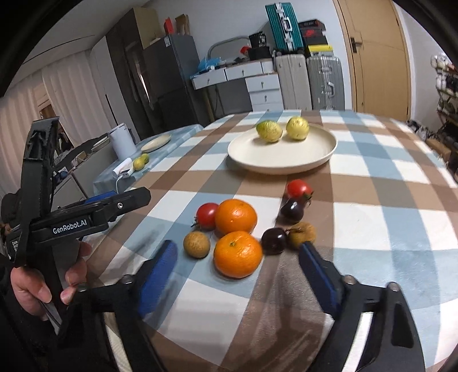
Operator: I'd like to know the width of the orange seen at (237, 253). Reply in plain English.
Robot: A grasp on the orange seen at (237, 253) requires a jaw opening of about 39 mm.
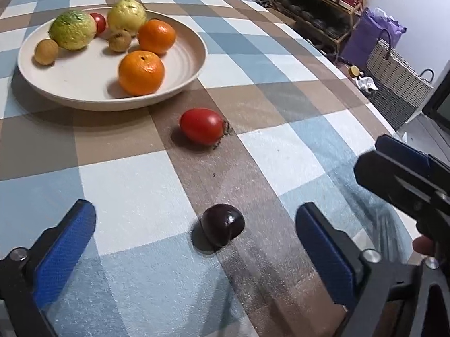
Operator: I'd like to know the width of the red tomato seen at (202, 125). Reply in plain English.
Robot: A grasp on the red tomato seen at (202, 125) requires a jaw opening of about 33 mm.
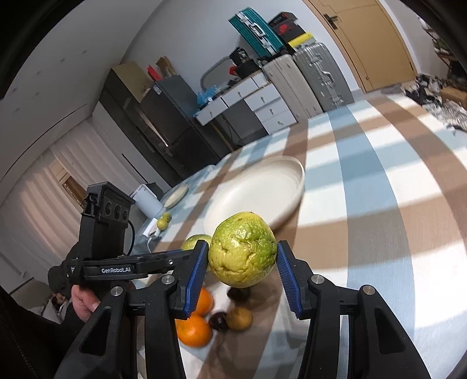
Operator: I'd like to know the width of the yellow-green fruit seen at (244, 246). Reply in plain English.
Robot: A grasp on the yellow-green fruit seen at (244, 246) requires a jaw opening of about 48 mm.
